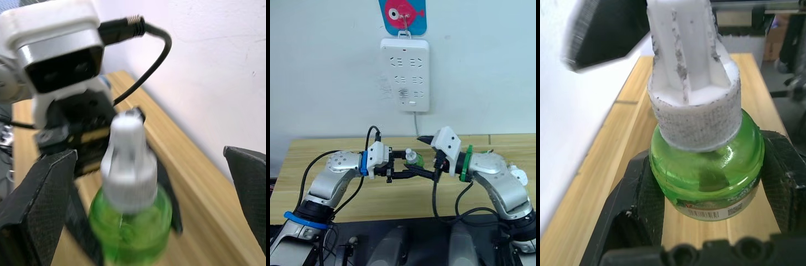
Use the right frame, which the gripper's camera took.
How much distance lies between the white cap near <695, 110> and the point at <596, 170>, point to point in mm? 230 millimeters or so.
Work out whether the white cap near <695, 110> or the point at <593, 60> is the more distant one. the point at <593, 60>
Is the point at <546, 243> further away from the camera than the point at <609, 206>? Yes.
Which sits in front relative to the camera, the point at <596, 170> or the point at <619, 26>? That's the point at <619, 26>.
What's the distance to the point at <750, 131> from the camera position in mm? That's 72 millimeters.
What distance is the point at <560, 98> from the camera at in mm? That's 256 millimeters.
